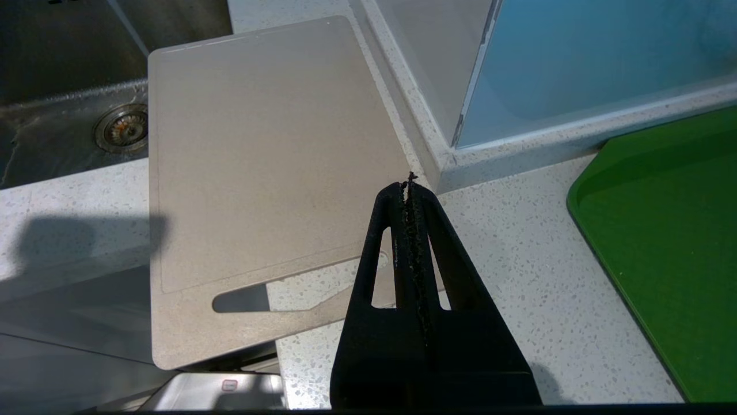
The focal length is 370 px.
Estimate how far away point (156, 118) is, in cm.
39.6
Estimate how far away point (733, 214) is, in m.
0.343
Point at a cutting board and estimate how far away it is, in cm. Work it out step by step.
Location: (277, 154)
Opposite edges: (151, 211), (407, 163)
Span in the image = √((407 - 151)² + (211 - 163)²) = 260 px
Actual span ≈ 24.7 cm
Distance = focal length × actual span / span in the image = 370 × 24.7 / 260 = 35.1 cm
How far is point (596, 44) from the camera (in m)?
0.261
